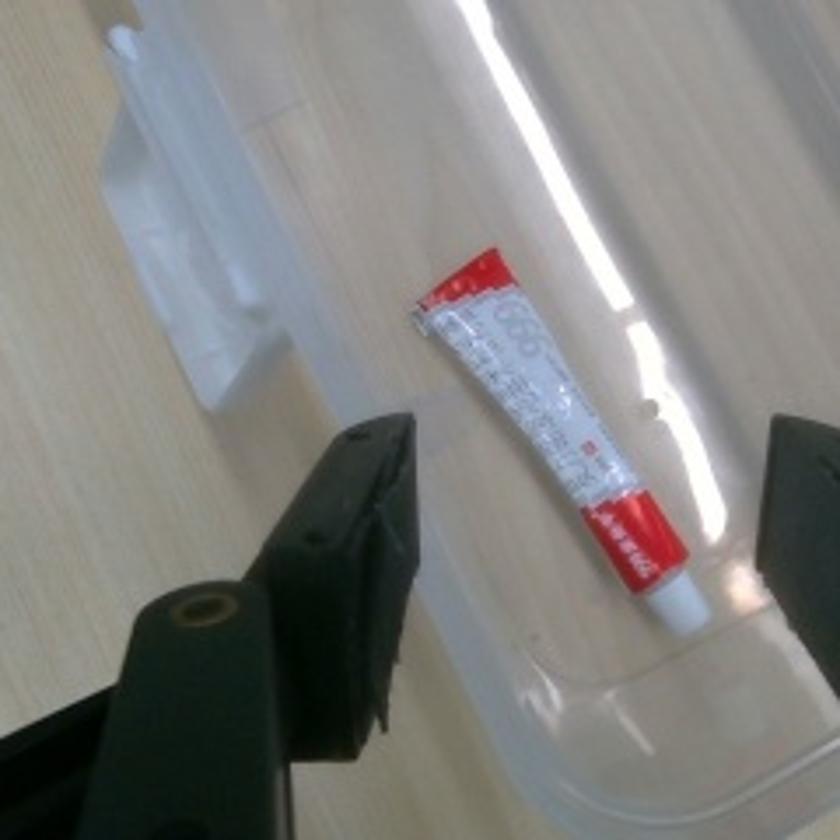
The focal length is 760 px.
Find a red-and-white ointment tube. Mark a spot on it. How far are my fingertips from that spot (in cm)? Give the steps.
Where the fingertips would meet: at (580, 464), depth ≈ 11.2 cm
Red-and-white ointment tube: at (477, 313), depth ≈ 23.2 cm
Ahead = object depth - fingertip depth = 23.2 - 11.2 = 12.0 cm
Right of the fingertips ≈ -2.2 cm
Down from the fingertips ≈ -3.9 cm
Straight-line distance = √(ahead² + right² + down²) = √(12.0² + (-2.2)² + (-3.9)²) = 12.8 cm
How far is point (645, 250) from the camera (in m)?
0.25
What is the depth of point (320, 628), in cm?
7.3
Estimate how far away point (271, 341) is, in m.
0.16
